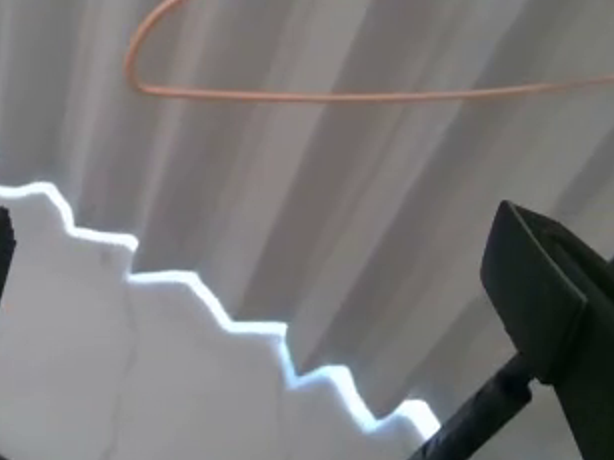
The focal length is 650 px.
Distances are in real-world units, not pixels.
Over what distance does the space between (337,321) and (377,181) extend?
30.8 cm

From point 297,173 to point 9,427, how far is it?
2.242ft

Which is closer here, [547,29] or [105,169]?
[547,29]

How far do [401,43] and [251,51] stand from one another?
9.75 inches

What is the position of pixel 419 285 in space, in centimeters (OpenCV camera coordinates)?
(19.4, 9.9, 120.9)

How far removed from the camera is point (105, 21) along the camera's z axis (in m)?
1.13

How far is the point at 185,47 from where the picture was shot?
3.631ft

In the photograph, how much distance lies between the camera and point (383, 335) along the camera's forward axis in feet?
4.24

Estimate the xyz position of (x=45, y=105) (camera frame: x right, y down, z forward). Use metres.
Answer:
(-0.554, -0.266, 1.314)

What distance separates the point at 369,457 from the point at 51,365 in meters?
0.67

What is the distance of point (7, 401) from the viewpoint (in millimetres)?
1118

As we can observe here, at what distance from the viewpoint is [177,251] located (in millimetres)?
1426

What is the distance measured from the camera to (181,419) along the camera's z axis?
1241 millimetres

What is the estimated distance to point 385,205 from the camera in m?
1.14

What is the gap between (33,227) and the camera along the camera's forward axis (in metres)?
1.42

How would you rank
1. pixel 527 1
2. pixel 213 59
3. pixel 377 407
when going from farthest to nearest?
pixel 377 407, pixel 213 59, pixel 527 1

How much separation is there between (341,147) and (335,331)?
15.17 inches

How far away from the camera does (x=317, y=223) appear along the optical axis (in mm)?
1221

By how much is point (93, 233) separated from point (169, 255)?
0.641 ft

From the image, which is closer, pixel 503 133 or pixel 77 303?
pixel 503 133

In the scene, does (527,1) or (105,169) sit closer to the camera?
(527,1)

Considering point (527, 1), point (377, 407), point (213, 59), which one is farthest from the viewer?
point (377, 407)

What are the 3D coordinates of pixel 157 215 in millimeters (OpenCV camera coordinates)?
(-316, -32, 1338)
